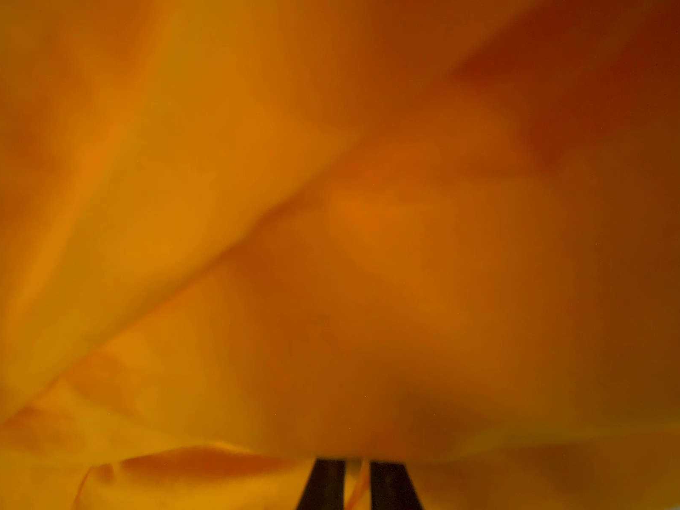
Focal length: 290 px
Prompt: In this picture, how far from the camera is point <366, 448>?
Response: 7.4 centimetres or so.

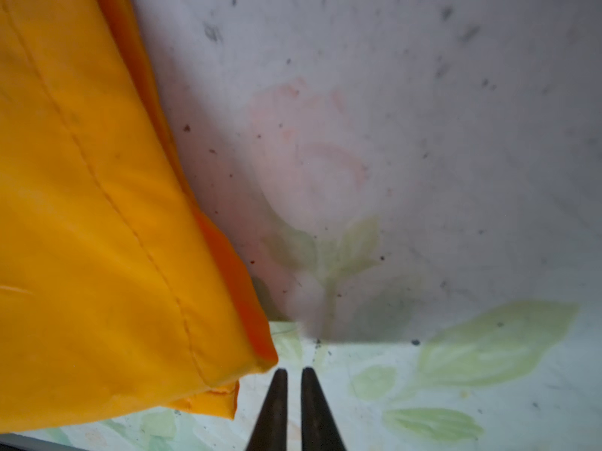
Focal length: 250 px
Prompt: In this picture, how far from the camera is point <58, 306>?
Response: 8.5 centimetres or so.

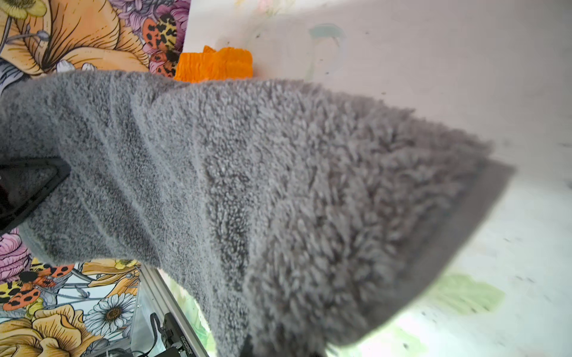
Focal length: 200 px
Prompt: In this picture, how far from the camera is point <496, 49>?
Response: 14.9 centimetres or so.

